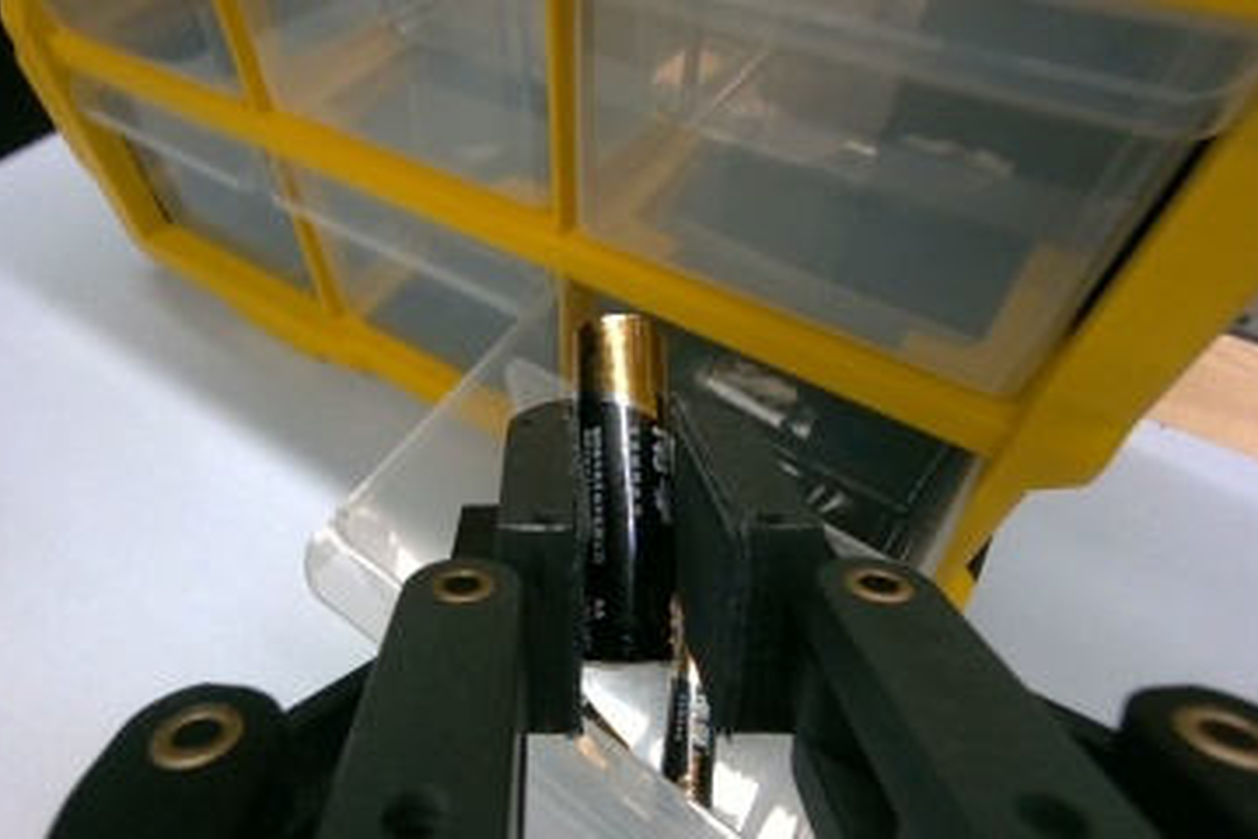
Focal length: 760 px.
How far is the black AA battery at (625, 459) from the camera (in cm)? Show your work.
Actual span ≈ 4.3 cm
Edge pixels: (620, 315), (633, 658)
Apparent span = √((633 - 620)² + (658 - 315)²) = 343 px
Depth = focal length × actual span / apparent span = 760 × 4.3 / 343 = 9.5 cm
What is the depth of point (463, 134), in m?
0.208
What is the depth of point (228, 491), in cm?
30.3
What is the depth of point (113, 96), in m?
0.294
